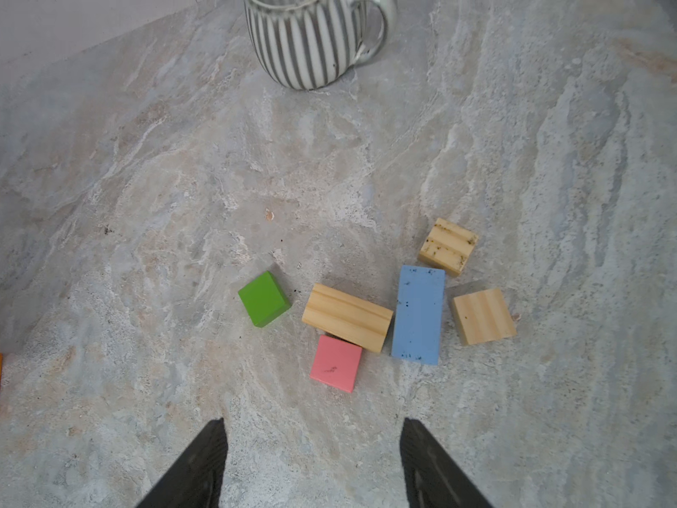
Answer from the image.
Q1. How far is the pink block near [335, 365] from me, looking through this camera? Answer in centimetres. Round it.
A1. 20

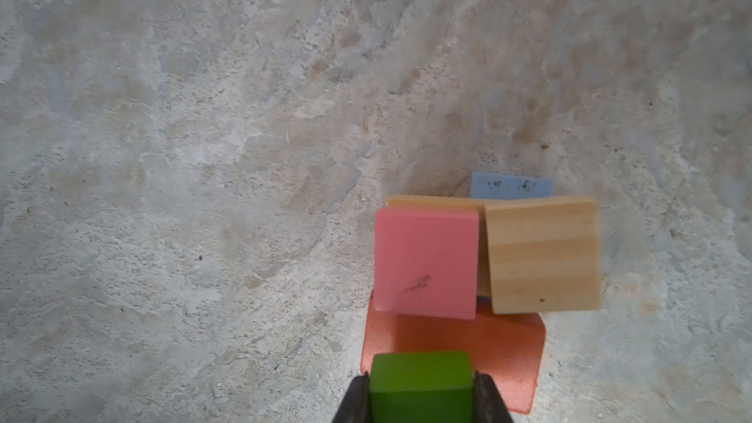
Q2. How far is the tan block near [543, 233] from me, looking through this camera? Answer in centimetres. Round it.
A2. 9

